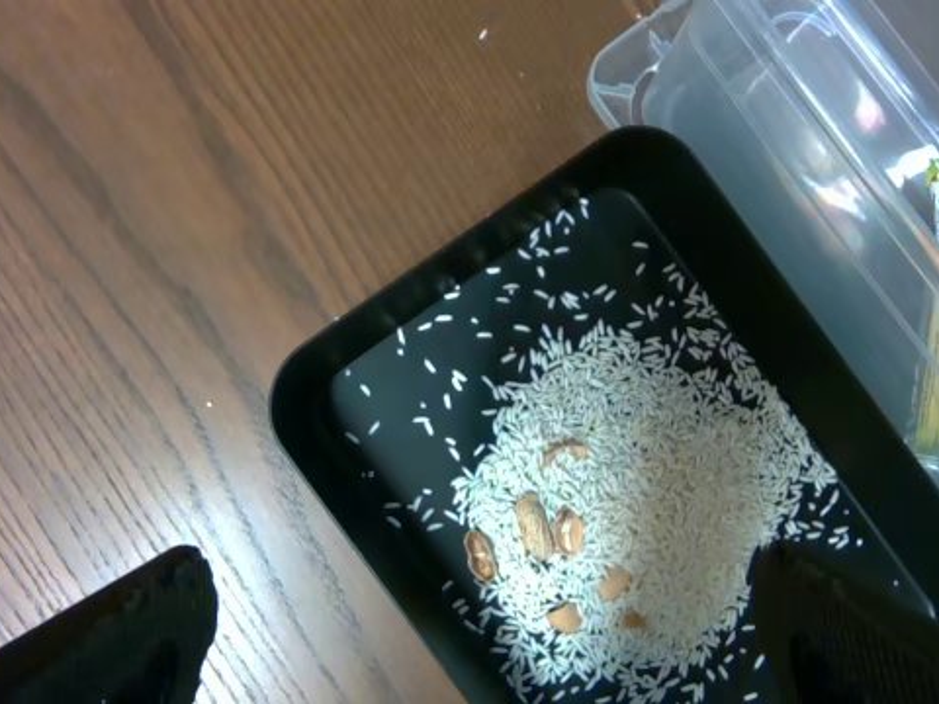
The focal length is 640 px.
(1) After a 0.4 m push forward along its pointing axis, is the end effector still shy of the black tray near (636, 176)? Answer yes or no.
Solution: No
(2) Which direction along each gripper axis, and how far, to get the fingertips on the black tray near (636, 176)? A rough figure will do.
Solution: It's 7 cm to the right, 2 cm up and 20 cm forward in the gripper's frame.
